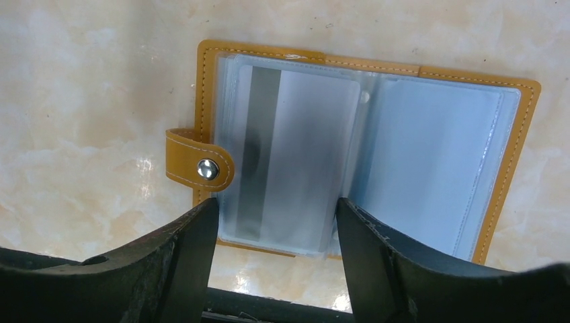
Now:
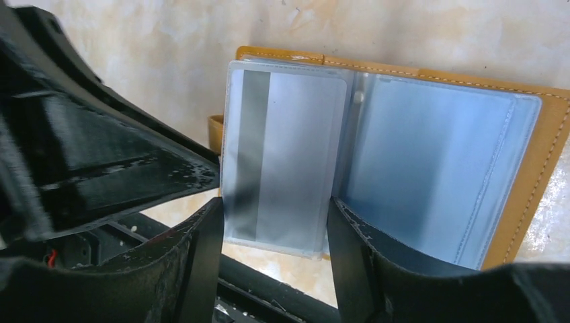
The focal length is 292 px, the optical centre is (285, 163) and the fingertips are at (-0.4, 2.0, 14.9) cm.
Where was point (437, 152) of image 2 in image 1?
[437, 150]
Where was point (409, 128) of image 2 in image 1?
[413, 126]
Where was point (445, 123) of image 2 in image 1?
[444, 119]
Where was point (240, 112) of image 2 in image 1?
[248, 110]
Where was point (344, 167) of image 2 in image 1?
[352, 167]
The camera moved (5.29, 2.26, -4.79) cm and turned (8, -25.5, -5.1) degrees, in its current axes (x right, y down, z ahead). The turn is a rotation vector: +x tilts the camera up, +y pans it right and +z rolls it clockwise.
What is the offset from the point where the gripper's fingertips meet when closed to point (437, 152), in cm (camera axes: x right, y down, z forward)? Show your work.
Match in image 1: (437, 150)
Lens distortion: small
Corrected for the turn = (437, 150) rotated by (-8, 25.5, 5.1) degrees = (674, 223)
Shift in x = 674 - 437 = 237 px
Pixels from centre = 674 - 285 = 389 px
Depth = (focal length * move right - pixels from centre * move ahead) / shift = (292 * 5.29 - 389 * (-4.79)) / 237 = (1544.68 - (-1863.31)) / 237 = 3407.99 / 237 = 14.4 cm
Right of the camera = (x - centre x) * depth / focal length = (437 - 285) * 14.4 / 292 = 7.5 cm
Down from the camera = (y - centre y) * depth / focal length = (152 - 163) * 14.4 / 292 = -0.5 cm
From the fingertips = (right, down, depth) - fingertips = (7.5, -0.5, 14.4) - (-0.4, 2.0, 14.9) = (7.9, -2.5, -0.5) cm
Between the fingers? no
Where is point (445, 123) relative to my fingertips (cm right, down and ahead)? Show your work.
Match in image 1: (444, 119)
Lens distortion: small
Corrected for the turn = (444, 119) rotated by (-8, 25.5, 5.1) degrees = (688, 178)
Shift in x = 688 - 445 = 243 px
Pixels from centre = 688 - 285 = 403 px
Depth = (focal length * move right - pixels from centre * move ahead) / shift = (292 * 5.29 - 403 * (-4.79)) / 243 = (1544.68 - (-1930.37)) / 243 = 3475.05 / 243 = 14.3 cm
Right of the camera = (x - centre x) * depth / focal length = (445 - 285) * 14.3 / 292 = 7.8 cm
Down from the camera = (y - centre y) * depth / focal length = (123 - 163) * 14.3 / 292 = -2.0 cm
From the fingertips = (right, down, depth) - fingertips = (7.8, -2.0, 14.3) - (-0.4, 2.0, 14.9) = (8.2, -4.0, -0.6) cm
Between the fingers? no
